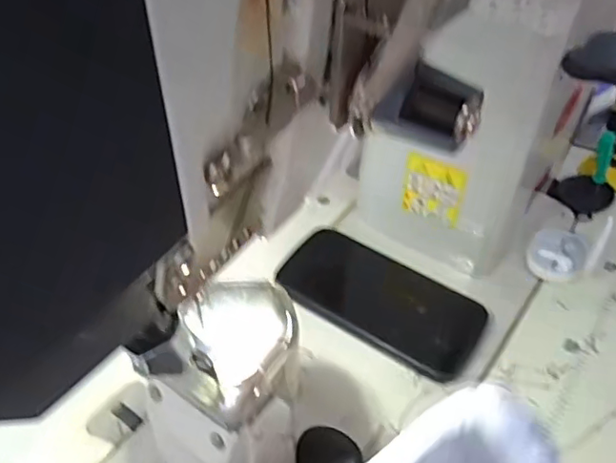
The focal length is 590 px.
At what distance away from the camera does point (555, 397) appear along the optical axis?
1.412 ft

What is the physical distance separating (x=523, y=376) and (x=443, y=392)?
64mm

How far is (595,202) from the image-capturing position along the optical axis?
57.1 centimetres

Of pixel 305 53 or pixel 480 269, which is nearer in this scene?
pixel 305 53

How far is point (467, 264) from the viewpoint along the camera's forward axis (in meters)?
0.512

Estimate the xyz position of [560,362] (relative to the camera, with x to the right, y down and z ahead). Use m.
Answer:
(0.192, 0.100, 0.451)

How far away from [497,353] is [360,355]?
10.7 centimetres

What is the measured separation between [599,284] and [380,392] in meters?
0.212

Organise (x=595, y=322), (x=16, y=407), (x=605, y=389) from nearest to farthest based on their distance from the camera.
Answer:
(x=16, y=407) < (x=605, y=389) < (x=595, y=322)

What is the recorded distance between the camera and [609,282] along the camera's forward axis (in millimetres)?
500

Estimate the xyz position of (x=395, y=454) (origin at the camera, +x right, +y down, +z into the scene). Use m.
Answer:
(0.039, 0.101, 0.265)

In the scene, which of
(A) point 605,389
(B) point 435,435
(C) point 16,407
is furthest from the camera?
(A) point 605,389

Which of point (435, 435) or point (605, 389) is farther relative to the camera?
point (605, 389)

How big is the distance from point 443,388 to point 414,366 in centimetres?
2.6

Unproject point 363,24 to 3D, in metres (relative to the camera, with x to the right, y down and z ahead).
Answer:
(0.012, -0.045, 0.129)

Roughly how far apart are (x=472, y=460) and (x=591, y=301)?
0.290m

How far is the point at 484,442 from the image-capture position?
25.2 centimetres

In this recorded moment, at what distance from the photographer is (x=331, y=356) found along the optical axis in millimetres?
451

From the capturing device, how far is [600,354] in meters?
0.453

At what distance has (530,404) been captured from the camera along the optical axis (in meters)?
0.427

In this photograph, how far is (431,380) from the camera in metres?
0.441

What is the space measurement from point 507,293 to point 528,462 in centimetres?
26.3
